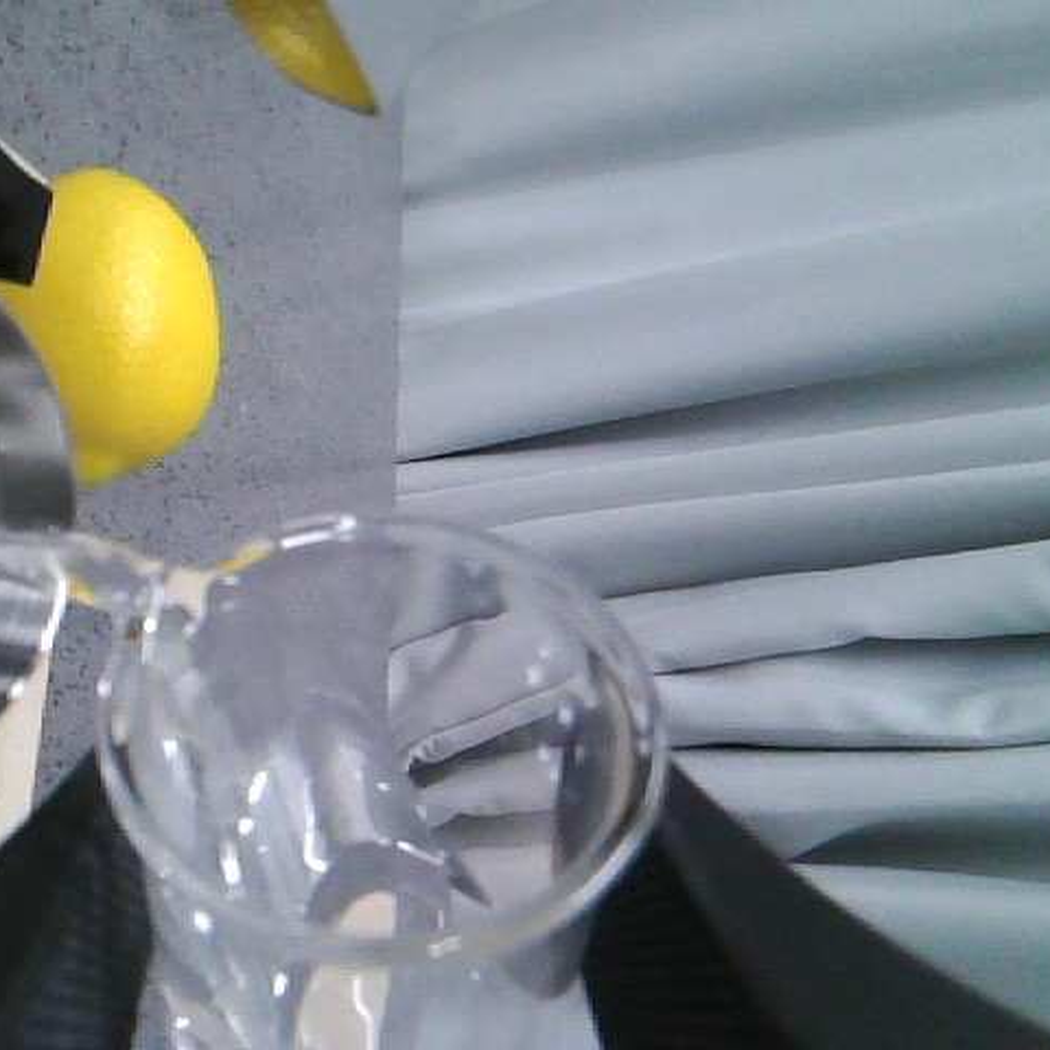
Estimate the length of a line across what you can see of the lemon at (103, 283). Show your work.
Real span ≈ 7.6 cm
Endpoints: (56, 179), (176, 444)
Span in the image = √((176 − 56)² + (444 − 179)²) = 291 px
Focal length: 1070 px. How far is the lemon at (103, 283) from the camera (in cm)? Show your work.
Depth = focal length × real span ÷ span in the image = 1070 × 7.6 ÷ 291 = 27.9 cm
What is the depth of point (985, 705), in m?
0.50
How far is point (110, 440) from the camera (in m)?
0.28
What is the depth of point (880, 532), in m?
0.55
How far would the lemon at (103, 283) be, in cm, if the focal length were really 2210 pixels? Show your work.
Depth = focal length × real span ÷ span in the image = 2210 × 7.6 ÷ 291 = 57.7 cm
